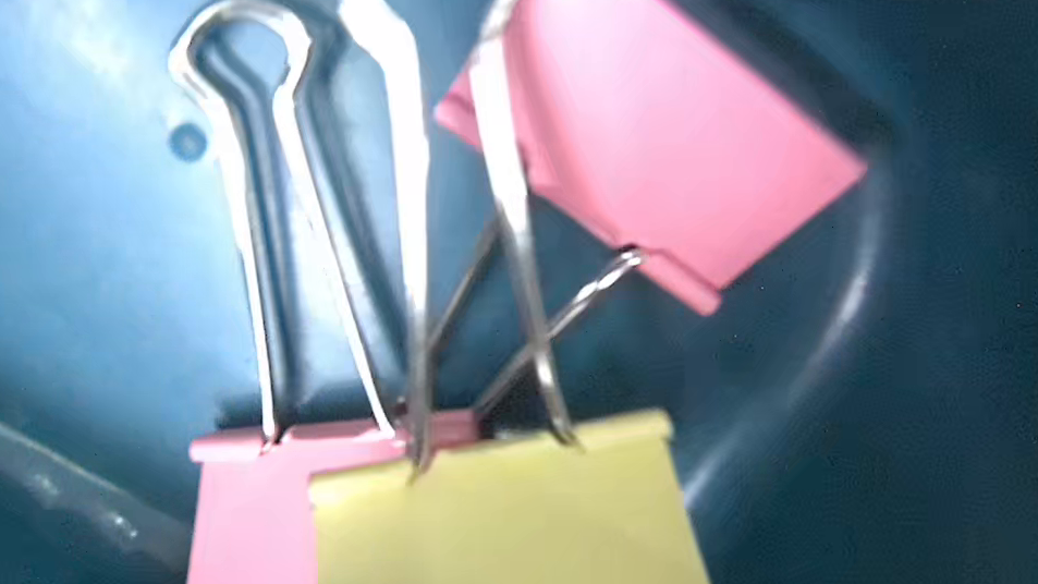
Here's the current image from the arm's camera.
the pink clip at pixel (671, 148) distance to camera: 11 cm
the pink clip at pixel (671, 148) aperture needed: 3 cm
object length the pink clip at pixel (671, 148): 5 cm
